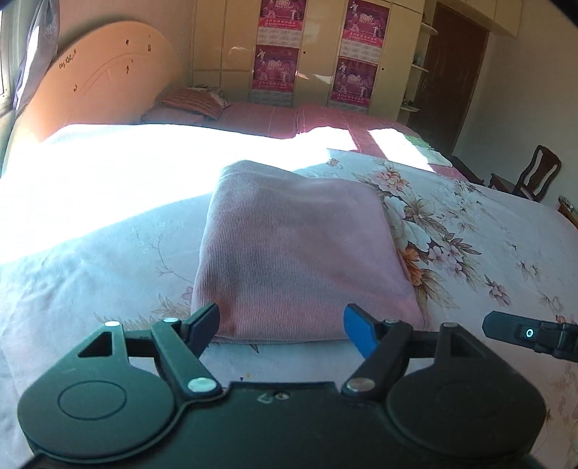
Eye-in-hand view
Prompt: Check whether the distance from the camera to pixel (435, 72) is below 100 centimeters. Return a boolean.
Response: False

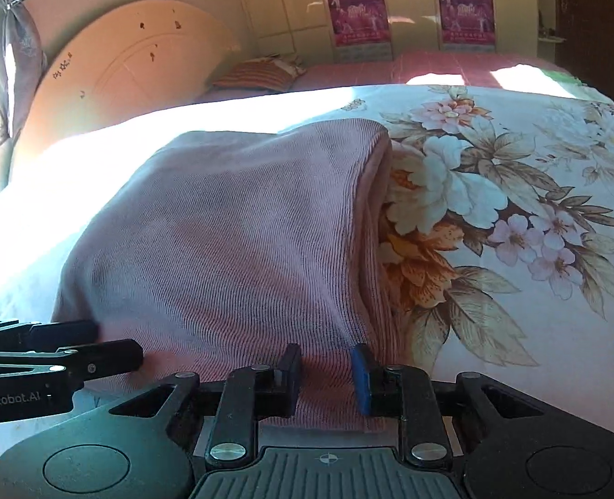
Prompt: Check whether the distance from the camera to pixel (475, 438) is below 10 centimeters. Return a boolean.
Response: True

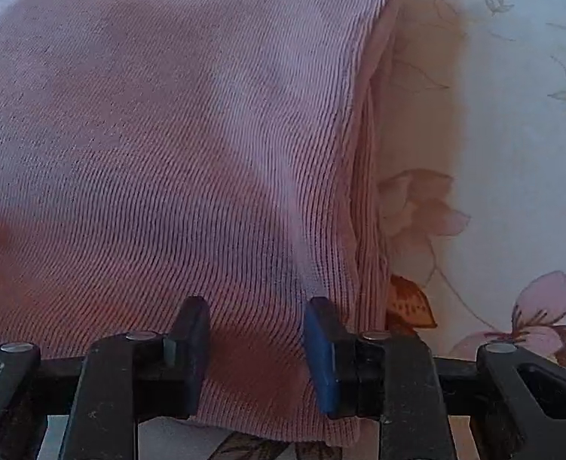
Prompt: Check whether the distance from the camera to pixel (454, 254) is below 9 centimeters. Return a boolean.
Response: False

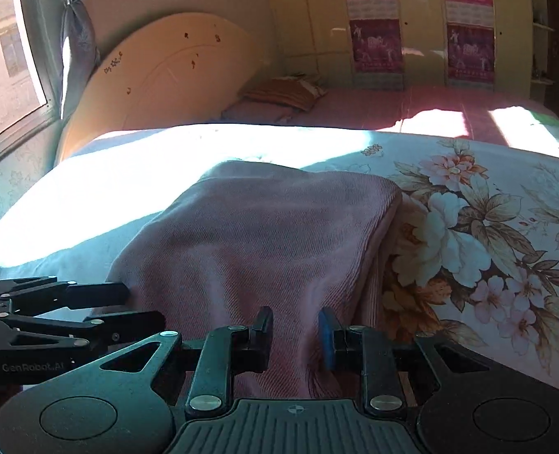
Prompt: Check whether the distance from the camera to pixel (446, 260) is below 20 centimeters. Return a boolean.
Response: False

